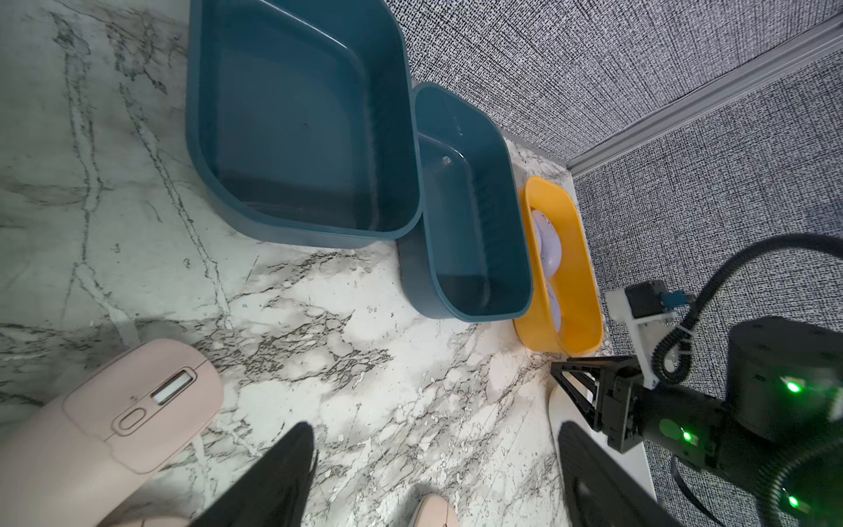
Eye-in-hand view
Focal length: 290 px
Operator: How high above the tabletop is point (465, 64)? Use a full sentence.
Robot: Point (465, 64) is 33 mm above the tabletop.
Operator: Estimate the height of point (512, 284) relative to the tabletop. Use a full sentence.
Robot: Point (512, 284) is 43 mm above the tabletop.
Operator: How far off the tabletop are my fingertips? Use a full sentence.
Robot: The fingertips are 164 mm off the tabletop.
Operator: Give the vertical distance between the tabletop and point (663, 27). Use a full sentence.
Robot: Relative to the tabletop, the height of point (663, 27) is 223 mm.
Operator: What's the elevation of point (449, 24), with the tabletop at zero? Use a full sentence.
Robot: Point (449, 24) is 58 mm above the tabletop.
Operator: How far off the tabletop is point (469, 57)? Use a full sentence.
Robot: Measured up from the tabletop, point (469, 57) is at 42 mm.
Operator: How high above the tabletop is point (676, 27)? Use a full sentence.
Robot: Measured up from the tabletop, point (676, 27) is at 235 mm.
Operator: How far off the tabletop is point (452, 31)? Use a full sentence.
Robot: Point (452, 31) is 55 mm above the tabletop.
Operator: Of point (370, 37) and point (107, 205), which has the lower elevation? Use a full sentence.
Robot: The one that's lower is point (107, 205).
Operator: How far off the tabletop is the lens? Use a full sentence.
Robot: The camera is 246 mm above the tabletop.
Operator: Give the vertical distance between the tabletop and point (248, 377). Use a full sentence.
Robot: Point (248, 377) is 0 mm above the tabletop.
